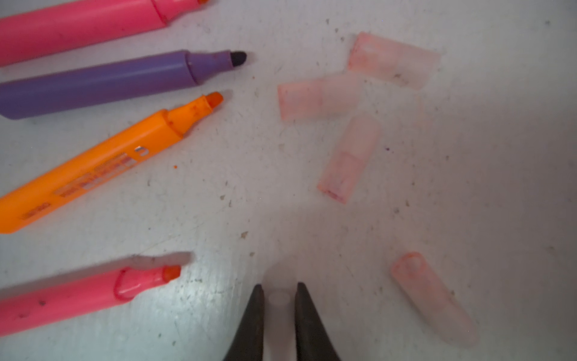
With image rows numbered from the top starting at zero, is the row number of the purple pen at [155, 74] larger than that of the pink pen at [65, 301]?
no
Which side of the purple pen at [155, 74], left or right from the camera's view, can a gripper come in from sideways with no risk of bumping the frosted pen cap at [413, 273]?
left
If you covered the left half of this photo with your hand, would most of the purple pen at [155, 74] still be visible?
no
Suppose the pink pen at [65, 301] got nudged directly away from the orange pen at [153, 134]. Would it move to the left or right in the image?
left
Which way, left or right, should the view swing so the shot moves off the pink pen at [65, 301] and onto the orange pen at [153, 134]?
right
